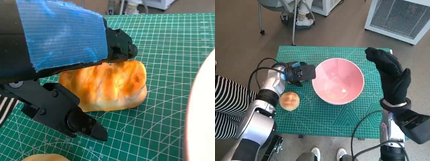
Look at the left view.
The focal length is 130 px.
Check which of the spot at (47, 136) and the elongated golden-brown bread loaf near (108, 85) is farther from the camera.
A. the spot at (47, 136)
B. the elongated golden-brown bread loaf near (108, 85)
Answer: A
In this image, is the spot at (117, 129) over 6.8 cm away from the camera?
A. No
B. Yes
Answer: B
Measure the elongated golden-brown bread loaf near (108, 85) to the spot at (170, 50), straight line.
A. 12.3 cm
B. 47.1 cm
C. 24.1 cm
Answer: A
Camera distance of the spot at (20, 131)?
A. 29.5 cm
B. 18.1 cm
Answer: B
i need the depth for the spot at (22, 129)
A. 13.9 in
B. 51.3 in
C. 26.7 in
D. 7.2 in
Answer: D
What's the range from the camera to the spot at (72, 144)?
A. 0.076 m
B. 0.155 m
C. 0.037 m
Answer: B
